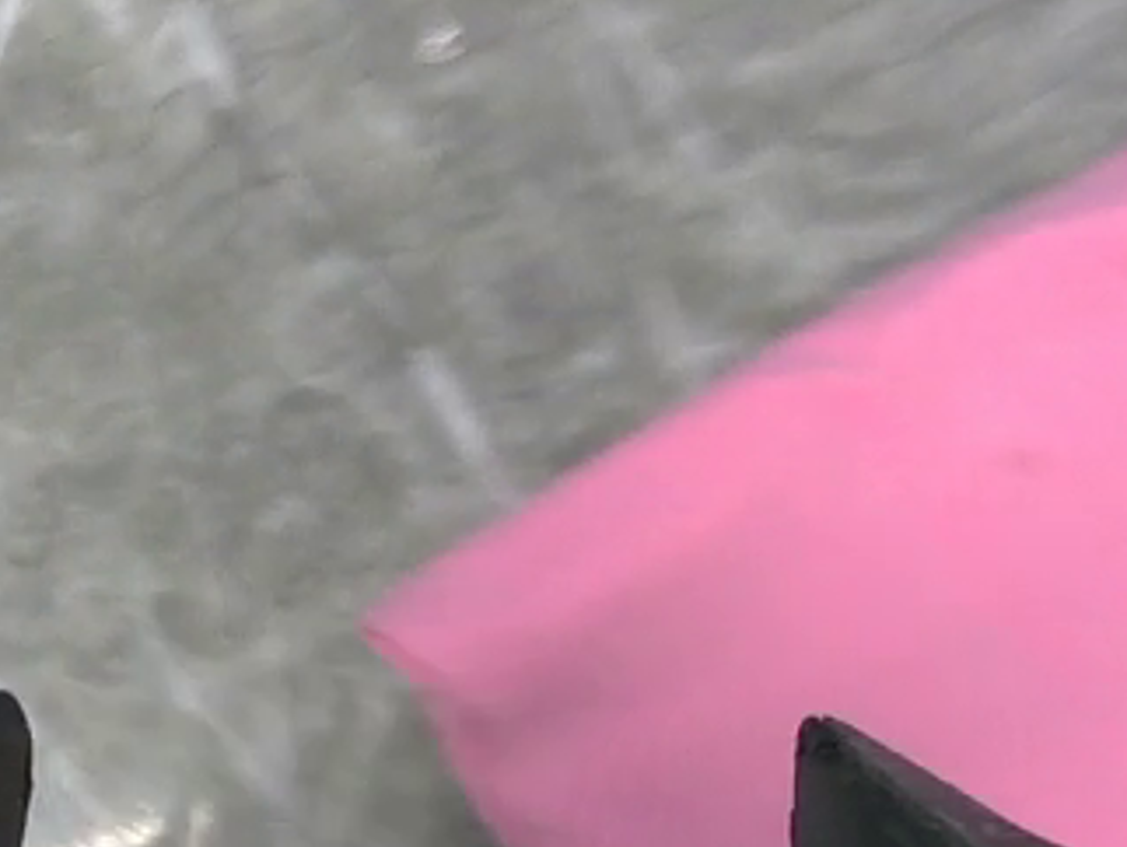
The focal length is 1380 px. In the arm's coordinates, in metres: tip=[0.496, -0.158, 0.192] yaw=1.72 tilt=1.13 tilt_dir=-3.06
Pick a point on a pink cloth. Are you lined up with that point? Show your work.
Pink cloth: pixel (1100, 516)
Where the gripper would land, going straight down: (328, 834)
Gap right in the image ≈ 0.195 m
Gap up in the image ≈ 0.084 m
Image right, in the arm's axes = (cos(yaw), sin(yaw)) = (cos(1.72), sin(1.72)) = (-0.149, 0.989)
Image up, in the arm's axes = (-sin(yaw), cos(yaw)) = (-0.989, -0.149)
Move = gap right × image right + gap up × image up = 0.195 × (-0.149, 0.989) + 0.084 × (-0.989, -0.149) = (-0.112, 0.180) m
Goal = tip + move = (0.496, -0.158) + (-0.112, 0.180) = (0.384, 0.022) m
Distance to move = √((-0.112)² + 0.180²) = 0.212 m
Lined up (within 0.02 m)? 0.212 ≥ 0.02, so no
